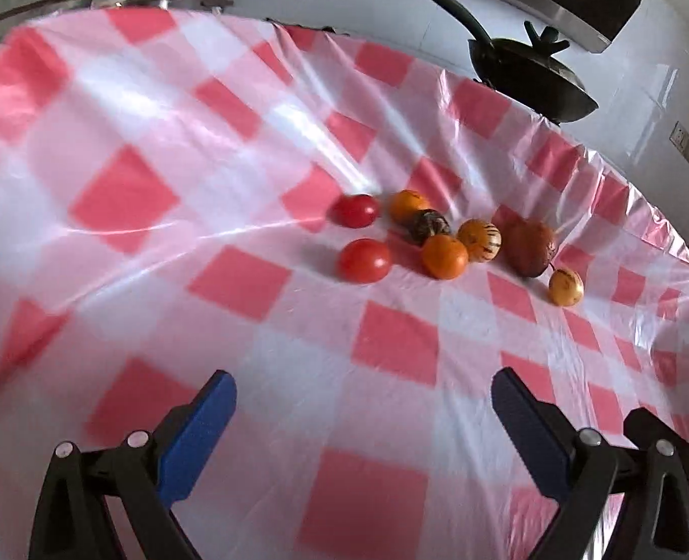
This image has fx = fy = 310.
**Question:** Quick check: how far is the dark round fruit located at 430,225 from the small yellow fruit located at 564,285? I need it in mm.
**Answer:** 175 mm

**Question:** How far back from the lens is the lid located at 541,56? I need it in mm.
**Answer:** 363 mm

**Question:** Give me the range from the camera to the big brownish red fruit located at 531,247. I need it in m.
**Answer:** 0.298 m

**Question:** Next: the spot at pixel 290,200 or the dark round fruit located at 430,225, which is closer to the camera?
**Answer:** The spot at pixel 290,200

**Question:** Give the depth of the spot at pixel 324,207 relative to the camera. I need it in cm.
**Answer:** 27.9 cm

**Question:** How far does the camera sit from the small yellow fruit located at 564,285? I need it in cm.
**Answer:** 28.6 cm

